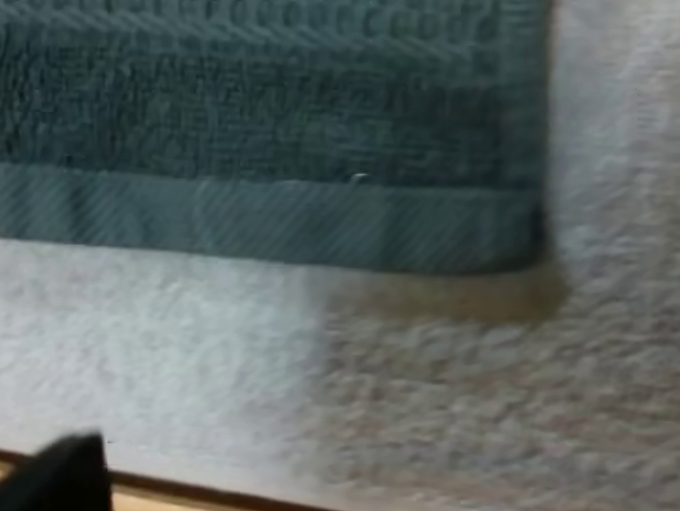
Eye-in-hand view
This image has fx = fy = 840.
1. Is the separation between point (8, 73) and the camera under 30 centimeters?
yes
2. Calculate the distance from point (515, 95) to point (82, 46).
10 centimeters
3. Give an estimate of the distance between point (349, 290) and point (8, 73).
10 centimeters
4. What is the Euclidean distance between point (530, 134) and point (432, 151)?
2 centimeters
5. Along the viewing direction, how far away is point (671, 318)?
17 centimeters
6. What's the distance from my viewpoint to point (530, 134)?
18 centimeters
